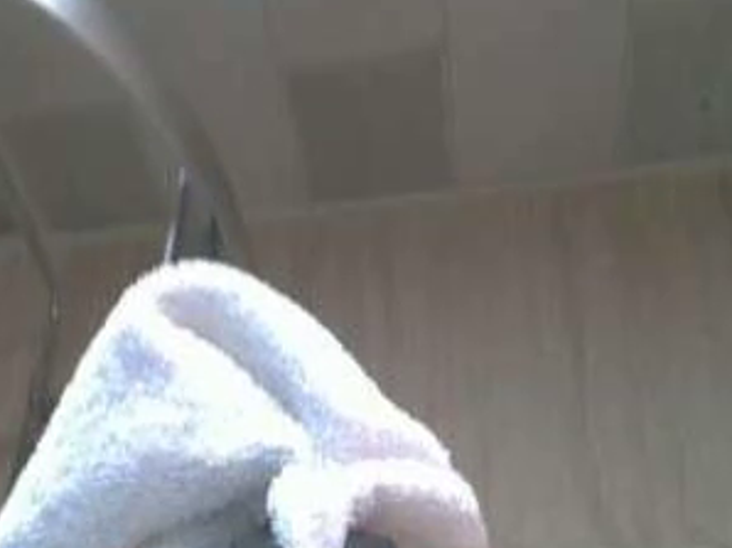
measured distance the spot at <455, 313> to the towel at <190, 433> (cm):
107.7
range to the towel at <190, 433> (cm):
22.2
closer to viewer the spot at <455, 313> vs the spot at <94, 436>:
spot at <94, 436>
